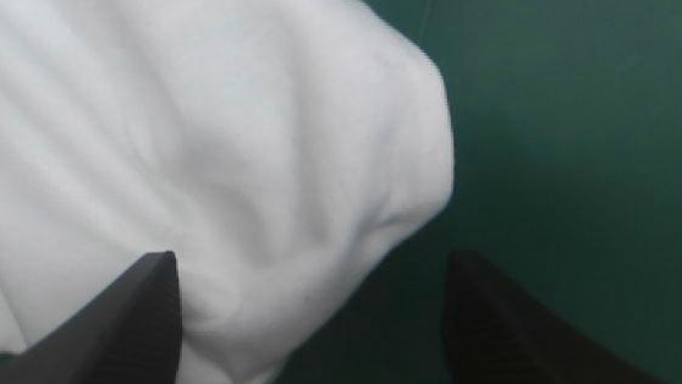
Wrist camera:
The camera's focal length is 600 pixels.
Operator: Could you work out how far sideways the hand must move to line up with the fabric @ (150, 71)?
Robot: Left: 1.3 inches
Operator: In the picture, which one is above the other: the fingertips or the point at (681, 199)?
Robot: The point at (681, 199)
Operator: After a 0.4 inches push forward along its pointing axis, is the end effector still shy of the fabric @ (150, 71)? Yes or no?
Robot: Yes
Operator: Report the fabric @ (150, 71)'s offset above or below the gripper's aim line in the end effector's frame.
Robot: Up: 1.6 inches
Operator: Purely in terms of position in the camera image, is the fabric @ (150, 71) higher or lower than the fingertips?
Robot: Higher
